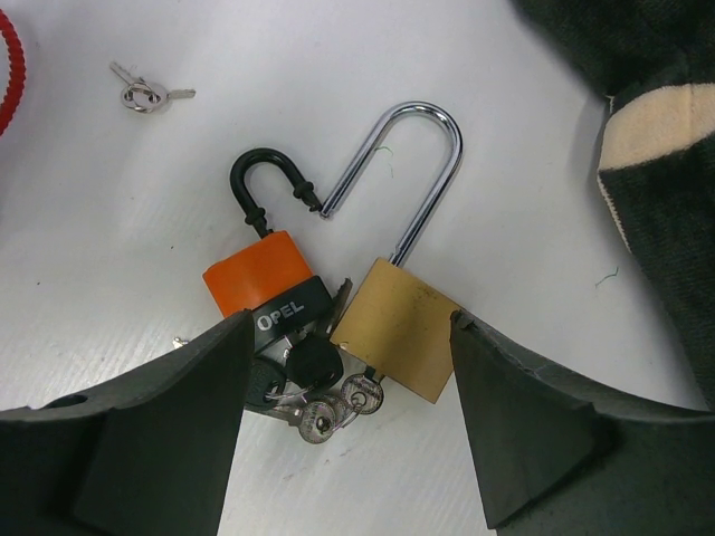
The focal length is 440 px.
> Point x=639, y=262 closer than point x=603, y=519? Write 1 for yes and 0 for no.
0
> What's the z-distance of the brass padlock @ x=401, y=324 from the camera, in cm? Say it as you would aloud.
Nineteen centimetres.
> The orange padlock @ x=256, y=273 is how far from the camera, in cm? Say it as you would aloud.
Eighteen centimetres.
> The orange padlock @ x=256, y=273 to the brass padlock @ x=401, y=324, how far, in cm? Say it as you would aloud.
Seven centimetres.
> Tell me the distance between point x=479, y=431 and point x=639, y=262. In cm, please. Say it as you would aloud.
Fourteen centimetres.
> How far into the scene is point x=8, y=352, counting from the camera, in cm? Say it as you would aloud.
Nineteen centimetres.
